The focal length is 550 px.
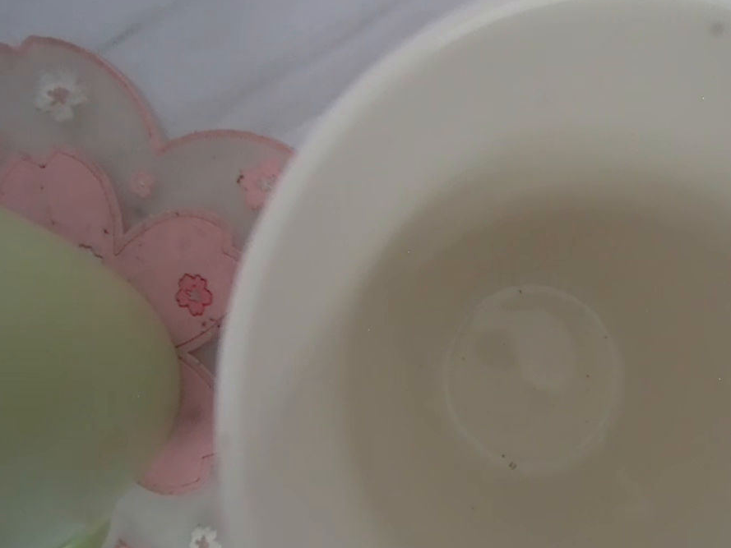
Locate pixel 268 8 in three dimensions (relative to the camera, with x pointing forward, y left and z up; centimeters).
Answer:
(18.2, 2.5, 7.1)

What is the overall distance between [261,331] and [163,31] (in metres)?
0.155

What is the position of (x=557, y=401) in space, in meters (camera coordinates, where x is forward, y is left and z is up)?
(0.138, -0.051, -0.032)

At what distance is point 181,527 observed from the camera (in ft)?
0.548

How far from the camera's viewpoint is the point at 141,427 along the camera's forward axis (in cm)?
14.7

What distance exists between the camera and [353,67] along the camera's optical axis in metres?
0.175

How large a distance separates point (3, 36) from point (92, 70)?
0.089 feet

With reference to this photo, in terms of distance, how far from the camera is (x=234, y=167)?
0.178 m

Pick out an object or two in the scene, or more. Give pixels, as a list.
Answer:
- cream cup (627, 377)

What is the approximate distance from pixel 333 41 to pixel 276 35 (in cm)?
1.7

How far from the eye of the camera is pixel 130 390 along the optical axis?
0.138m

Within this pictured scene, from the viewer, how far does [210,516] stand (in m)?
0.166

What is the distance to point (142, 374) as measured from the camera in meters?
0.145

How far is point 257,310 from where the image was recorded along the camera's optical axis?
0.055 meters

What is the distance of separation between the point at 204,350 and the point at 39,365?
2.60 inches
